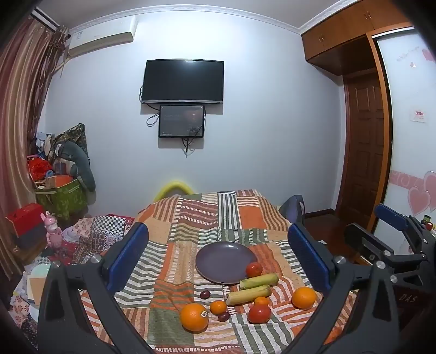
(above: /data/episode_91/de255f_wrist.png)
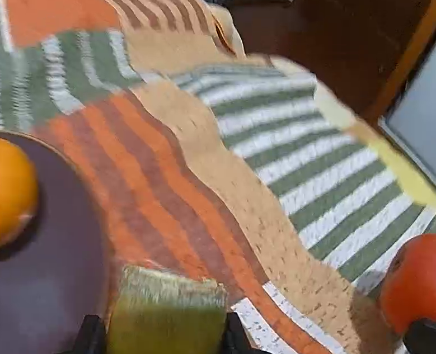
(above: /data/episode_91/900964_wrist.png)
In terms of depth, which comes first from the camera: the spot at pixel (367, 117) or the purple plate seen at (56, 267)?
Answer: the purple plate seen at (56, 267)
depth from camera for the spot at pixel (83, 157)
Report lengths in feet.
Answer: 0.7ft
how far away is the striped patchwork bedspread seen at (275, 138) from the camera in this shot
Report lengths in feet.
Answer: 0.8ft
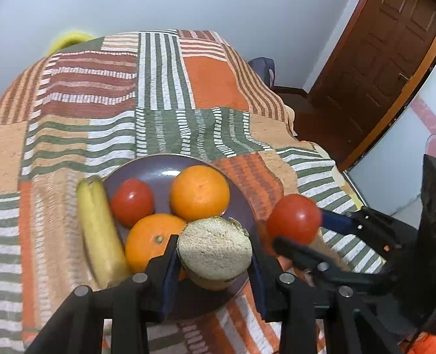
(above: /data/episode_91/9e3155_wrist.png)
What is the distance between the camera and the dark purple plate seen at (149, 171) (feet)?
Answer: 0.8ft
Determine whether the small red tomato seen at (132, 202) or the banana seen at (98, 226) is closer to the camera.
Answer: the banana
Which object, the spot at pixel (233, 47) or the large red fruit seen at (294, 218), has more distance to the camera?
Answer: the spot at pixel (233, 47)
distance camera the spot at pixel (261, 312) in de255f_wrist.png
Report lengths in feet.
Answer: 0.8ft
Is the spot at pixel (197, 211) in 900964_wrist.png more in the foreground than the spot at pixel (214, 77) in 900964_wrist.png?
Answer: yep
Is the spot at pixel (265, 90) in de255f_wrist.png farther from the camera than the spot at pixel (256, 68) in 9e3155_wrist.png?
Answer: yep
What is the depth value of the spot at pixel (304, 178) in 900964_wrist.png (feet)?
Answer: 0.8ft
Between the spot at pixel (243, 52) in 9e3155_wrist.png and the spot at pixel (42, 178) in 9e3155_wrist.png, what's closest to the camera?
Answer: the spot at pixel (42, 178) in 9e3155_wrist.png
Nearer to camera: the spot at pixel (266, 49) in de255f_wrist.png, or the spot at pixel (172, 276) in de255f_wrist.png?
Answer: the spot at pixel (172, 276) in de255f_wrist.png
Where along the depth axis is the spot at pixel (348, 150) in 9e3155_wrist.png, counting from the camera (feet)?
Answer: 5.3ft
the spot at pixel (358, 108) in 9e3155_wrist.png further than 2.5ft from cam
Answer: yep
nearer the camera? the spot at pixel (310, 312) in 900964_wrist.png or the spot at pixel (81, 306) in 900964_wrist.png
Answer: the spot at pixel (81, 306) in 900964_wrist.png
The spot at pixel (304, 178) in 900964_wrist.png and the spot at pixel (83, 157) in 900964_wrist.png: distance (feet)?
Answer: 0.5ft
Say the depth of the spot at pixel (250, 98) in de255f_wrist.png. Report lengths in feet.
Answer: 4.9ft
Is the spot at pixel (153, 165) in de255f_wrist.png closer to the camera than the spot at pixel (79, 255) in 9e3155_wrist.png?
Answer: nope
